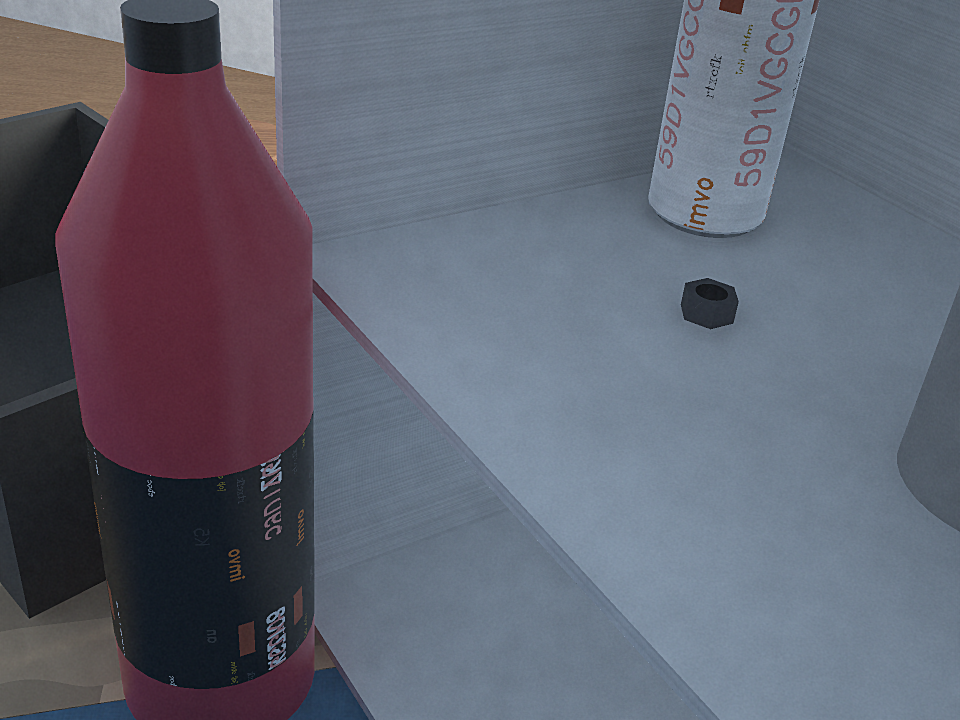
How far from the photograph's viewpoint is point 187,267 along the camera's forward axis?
1.172 ft

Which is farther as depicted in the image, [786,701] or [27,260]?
[27,260]

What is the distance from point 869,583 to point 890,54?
29.4 centimetres

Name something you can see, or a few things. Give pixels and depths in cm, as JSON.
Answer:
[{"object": "nut", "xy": [709, 303], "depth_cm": 42.1}]

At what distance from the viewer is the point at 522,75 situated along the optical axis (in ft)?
1.54

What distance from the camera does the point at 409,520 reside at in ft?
1.90

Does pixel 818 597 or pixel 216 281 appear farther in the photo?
pixel 216 281

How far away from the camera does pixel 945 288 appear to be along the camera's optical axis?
1.535 ft

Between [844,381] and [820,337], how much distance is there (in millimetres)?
29

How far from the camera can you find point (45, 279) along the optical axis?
2.591ft

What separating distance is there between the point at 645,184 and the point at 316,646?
0.27 metres

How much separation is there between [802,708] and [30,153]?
64.4 cm

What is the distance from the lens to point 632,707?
0.52 m

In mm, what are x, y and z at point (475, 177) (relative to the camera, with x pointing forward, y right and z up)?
(484, -2, 79)

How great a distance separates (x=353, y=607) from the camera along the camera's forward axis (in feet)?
1.82

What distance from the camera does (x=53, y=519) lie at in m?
0.52

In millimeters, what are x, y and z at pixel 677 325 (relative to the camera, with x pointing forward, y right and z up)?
(426, 76, 13)

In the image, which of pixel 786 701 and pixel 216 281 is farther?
pixel 216 281
